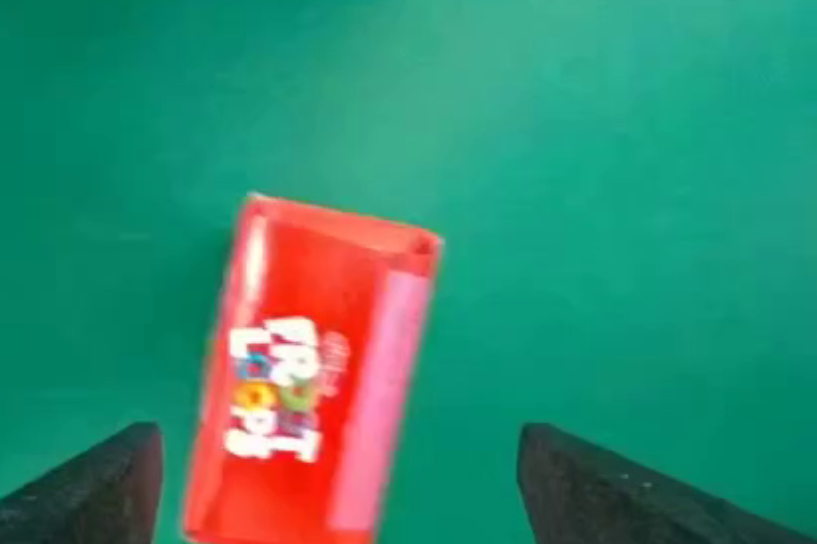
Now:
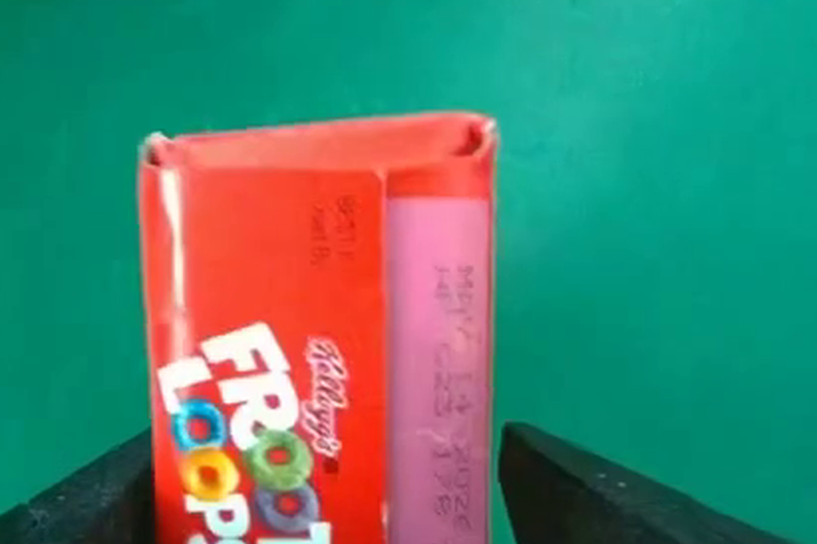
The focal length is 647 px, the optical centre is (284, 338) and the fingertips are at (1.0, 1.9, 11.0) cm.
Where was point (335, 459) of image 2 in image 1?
[332, 398]
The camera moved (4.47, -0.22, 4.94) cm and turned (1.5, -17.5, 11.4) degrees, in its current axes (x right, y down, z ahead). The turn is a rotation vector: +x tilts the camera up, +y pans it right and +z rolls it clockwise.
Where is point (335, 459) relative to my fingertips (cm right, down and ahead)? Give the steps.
Match in image 1: (332, 398)
Lens distortion: small
With the camera's turn undone = (332, 398) rotated by (-1.5, 17.5, -11.4) degrees = (555, 388)
Disparity in x = 555 - 335 = 220 px
Pixels from centre = 555 - 284 = 271 px
Depth = (focal length × move right - pixels from centre × move ahead) / disparity = (647 × 4.47 - 271 × 4.94) / 220 = (2892.09 - 1338.74) / 220 = 1553.35 / 220 = 7.1 cm
Right of the camera = (x - centre x) × depth / focal length = (335 - 284) × 7.1 / 647 = 0.6 cm
Down from the camera = (y - centre y) × depth / focal length = (459 - 338) × 7.1 / 647 = 1.3 cm
Offset = (right, down, depth) - fingertips = (0.6, 1.3, 7.1) - (1.0, 1.9, 11.0) = (-0.4, -0.6, -3.9) cm
If I closed now, would that point be between the fingertips? no
